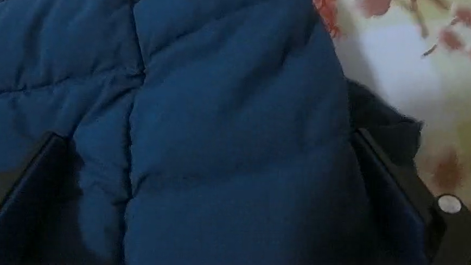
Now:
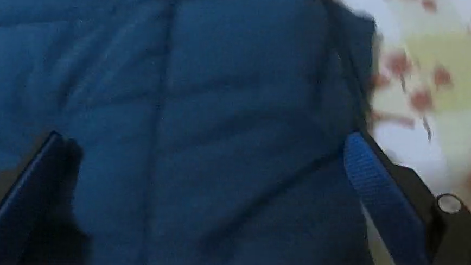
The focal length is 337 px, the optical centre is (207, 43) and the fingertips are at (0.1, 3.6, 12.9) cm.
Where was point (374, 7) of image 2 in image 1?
[415, 75]
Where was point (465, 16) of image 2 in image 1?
out of view
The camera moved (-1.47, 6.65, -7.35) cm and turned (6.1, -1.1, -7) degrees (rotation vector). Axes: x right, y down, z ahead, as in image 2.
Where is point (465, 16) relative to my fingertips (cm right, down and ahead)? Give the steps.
Same point in image 1: out of view, so can't triangulate
Depth: about 19.0 cm
Right of the camera: about 18.6 cm
Down from the camera: about -1.9 cm
From the fingertips = (right, down, depth) - fingertips = (18.6, -1.9, 19.0) - (0.1, 3.6, 12.9) = (18.5, -5.5, 6.1) cm
If I closed now, would that point be between the fingertips? no
